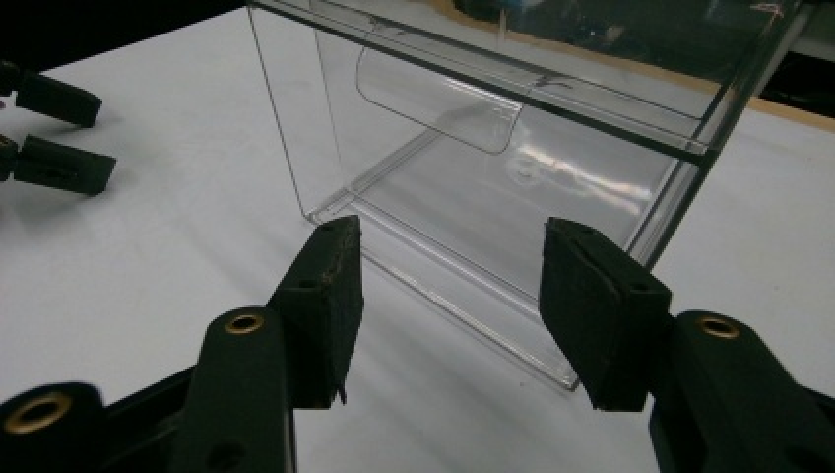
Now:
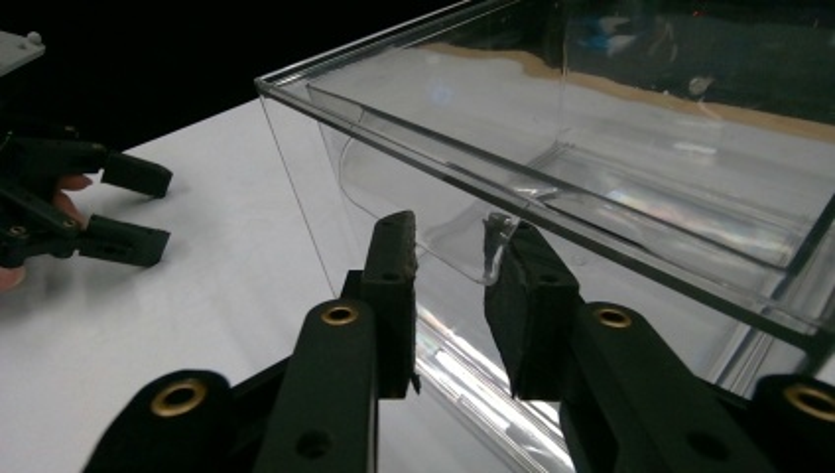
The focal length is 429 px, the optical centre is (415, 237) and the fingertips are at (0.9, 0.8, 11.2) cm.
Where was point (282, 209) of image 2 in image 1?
[233, 140]
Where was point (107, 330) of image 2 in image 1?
[59, 255]
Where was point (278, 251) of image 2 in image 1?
[237, 178]
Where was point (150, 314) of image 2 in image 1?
[107, 238]
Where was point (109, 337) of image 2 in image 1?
[64, 262]
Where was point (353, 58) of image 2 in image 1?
out of view
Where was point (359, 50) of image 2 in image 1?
out of view
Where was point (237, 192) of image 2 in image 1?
[179, 123]
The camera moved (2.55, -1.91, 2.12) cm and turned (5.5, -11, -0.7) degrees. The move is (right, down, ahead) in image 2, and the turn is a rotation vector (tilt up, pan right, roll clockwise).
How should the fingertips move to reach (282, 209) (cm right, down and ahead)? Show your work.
In image 1: (233, 140)
Lens distortion: small
With the camera's turn undone = (233, 140) rotated by (-5.5, 11, 0.7) degrees = (327, 185)
Disparity in x = 327 - 282 = 45 px
Pixels from centre = 327 - 415 = -88 px
Depth = (focal length * move right - pixels from centre * move ahead) / disparity = (429 * 2.55 - (-88) * 2.12) / 45 = (1093.95 - (-186.56)) / 45 = 1280.51 / 45 = 28.5 cm
Right of the camera = (x - centre x) * depth / focal length = (282 - 415) * 28.5 / 429 = -8.8 cm
Down from the camera = (y - centre y) * depth / focal length = (209 - 237) * 28.5 / 429 = -1.9 cm
Offset = (right, down, depth) - fingertips = (-8.8, -1.9, 28.5) - (0.9, 0.8, 11.2) = (-9.7, -2.7, 17.3) cm
Between the fingers? no
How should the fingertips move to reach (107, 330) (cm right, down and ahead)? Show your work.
In image 1: (59, 255)
Lens distortion: small
With the camera's turn undone = (59, 255) rotated by (-5.5, 11, 0.7) degrees = (178, 288)
Disparity in x = 178 - 107 = 71 px
Pixels from centre = 178 - 415 = -237 px
Depth = (focal length * move right - pixels from centre * move ahead) / disparity = (429 * 2.55 - (-237) * 2.12) / 71 = (1093.95 - (-502.44)) / 71 = 1596.39 / 71 = 22.5 cm
Right of the camera ~ -16.4 cm
Down from the camera ~ 4.9 cm
Offset = (right, down, depth) - fingertips = (-16.4, 4.9, 22.5) - (0.9, 0.8, 11.2) = (-17.3, 4.1, 11.3) cm
Between the fingers? no
